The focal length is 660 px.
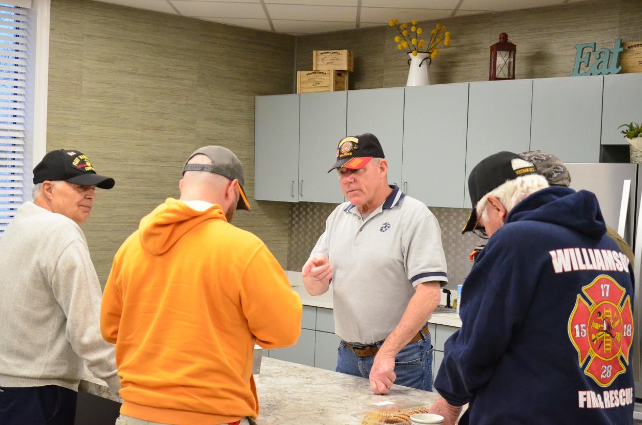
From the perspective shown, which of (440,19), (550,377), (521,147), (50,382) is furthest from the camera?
(440,19)

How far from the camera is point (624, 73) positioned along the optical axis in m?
3.77

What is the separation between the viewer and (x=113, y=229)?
4.35 m

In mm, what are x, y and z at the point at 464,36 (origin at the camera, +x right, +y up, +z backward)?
(986, 1211, -4539)

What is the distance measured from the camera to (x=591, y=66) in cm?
383

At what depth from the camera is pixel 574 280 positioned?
140 cm

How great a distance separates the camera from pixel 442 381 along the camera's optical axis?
5.35 ft

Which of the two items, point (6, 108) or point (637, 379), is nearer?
point (637, 379)

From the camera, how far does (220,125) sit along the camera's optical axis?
16.1ft

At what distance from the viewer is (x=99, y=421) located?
266 centimetres

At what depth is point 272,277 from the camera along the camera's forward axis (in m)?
1.62

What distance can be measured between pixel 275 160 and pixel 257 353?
2.90 metres

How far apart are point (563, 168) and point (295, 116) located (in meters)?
3.36

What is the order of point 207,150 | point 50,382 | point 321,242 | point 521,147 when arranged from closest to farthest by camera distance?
1. point 207,150
2. point 50,382
3. point 321,242
4. point 521,147

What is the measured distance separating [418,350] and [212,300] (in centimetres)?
115

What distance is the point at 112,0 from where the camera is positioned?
13.7ft

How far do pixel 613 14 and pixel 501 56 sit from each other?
69cm

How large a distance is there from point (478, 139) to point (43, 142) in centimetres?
267

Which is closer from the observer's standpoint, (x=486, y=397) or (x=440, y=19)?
(x=486, y=397)

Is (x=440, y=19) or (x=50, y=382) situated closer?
(x=50, y=382)

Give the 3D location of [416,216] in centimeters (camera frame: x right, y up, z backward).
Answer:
(37, -2, -255)

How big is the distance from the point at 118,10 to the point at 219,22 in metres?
0.78

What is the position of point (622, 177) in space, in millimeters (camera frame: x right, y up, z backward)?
(1429, 166, -3129)
